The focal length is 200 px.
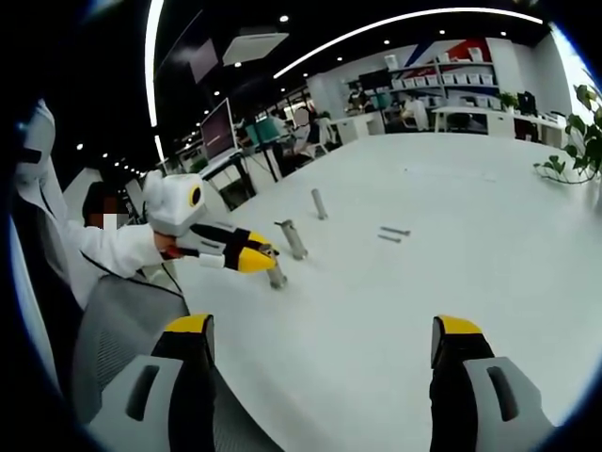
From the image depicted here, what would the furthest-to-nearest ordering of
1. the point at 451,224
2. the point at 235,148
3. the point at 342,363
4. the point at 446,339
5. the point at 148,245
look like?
the point at 235,148 > the point at 451,224 > the point at 148,245 > the point at 342,363 > the point at 446,339

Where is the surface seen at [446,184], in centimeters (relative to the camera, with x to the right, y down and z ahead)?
(29.5, -10.2, 36.3)

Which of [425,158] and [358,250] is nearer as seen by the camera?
[358,250]

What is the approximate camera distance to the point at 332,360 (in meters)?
0.164

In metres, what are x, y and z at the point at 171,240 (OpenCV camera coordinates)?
(-0.181, 0.014, 0.206)

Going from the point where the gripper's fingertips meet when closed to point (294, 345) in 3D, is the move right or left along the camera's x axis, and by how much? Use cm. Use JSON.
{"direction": "left", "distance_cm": 2.5}

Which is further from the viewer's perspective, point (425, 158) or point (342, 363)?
point (425, 158)

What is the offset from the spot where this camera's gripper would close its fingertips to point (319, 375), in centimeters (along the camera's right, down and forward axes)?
(0.1, 7.7, 2.8)

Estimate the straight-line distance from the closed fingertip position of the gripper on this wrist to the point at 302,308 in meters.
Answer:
0.115

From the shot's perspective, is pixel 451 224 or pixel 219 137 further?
pixel 219 137

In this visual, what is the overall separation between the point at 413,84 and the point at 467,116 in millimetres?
1928

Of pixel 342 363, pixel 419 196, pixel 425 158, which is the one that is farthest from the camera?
pixel 425 158

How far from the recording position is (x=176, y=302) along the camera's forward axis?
11.98 inches

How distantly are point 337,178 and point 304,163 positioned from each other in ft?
6.653

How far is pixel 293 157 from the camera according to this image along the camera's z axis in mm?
2441

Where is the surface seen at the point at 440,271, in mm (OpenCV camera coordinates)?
(155, 51, 204)

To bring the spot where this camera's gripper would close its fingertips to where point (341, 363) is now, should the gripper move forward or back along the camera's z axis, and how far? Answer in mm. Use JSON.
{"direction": "forward", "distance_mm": 33}

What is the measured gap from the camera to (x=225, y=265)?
0.222 metres

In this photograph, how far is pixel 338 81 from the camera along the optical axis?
4.691 meters

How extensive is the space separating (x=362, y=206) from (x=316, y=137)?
7.976ft

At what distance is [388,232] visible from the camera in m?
0.302

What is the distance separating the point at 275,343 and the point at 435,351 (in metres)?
0.180

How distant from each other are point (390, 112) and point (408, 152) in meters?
3.935

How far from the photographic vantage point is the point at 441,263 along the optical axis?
213mm

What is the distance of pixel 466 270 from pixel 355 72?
20.514ft

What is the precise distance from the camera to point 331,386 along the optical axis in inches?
5.52

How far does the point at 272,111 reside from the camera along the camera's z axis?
4716 millimetres
